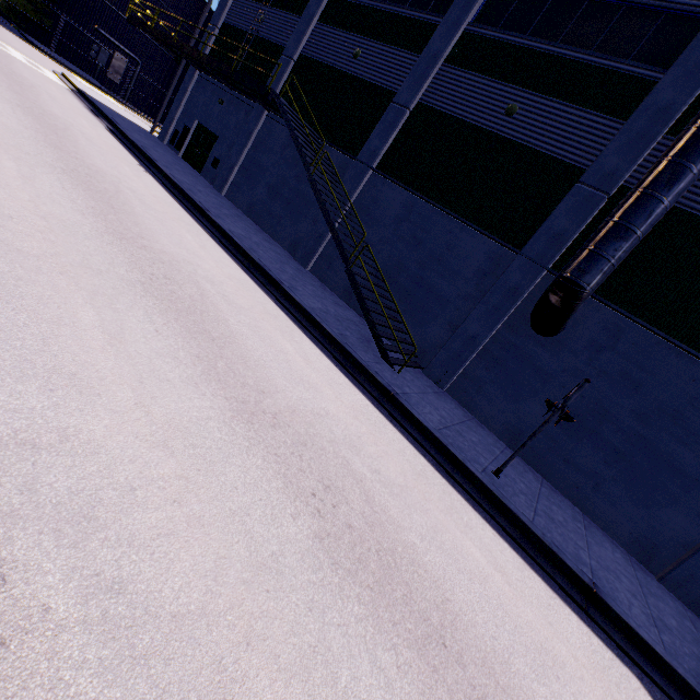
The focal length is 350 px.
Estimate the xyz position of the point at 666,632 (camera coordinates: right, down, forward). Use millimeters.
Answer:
(5782, 5162, 6391)

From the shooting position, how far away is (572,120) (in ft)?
35.5

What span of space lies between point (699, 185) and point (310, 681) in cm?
1331

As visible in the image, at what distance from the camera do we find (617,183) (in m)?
9.89

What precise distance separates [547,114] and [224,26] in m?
20.5

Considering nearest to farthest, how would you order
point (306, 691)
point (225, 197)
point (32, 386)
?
point (306, 691) < point (32, 386) < point (225, 197)

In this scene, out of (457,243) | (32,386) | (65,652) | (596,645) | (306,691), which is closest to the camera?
(65,652)

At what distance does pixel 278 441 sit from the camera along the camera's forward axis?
4586 millimetres

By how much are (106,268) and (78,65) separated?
135 feet

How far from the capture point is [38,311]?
12.8 ft

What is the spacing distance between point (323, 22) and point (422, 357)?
16832 mm

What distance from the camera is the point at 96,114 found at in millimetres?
17469

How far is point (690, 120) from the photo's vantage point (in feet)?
28.0

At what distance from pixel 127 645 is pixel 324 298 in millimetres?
11330

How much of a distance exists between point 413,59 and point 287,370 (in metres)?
14.5

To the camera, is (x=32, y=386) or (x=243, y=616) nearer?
(x=243, y=616)

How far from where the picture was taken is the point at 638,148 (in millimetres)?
9719

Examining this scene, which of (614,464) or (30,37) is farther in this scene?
(30,37)

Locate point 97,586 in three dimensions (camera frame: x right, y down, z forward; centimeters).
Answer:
(-160, 151, 222)

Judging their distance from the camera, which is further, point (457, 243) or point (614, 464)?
point (457, 243)

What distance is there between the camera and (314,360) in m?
7.79

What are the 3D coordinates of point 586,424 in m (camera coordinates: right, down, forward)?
(6.71, 2.12, 9.91)

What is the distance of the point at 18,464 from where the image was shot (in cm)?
253
